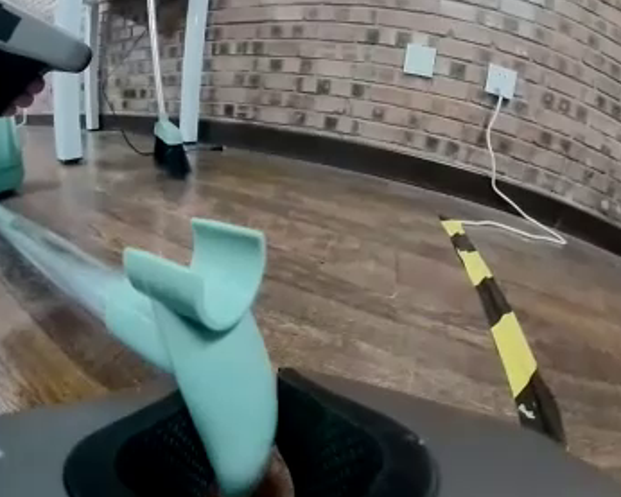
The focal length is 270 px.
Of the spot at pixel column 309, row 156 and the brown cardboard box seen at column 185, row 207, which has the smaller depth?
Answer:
not in this picture
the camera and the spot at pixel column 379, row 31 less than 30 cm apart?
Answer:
no
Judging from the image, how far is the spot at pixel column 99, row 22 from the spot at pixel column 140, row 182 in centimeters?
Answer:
130.1
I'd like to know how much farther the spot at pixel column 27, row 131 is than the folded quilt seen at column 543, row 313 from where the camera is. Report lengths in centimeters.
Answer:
no folded quilt visible
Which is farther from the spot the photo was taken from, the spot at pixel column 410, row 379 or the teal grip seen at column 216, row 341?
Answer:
spot at pixel column 410, row 379
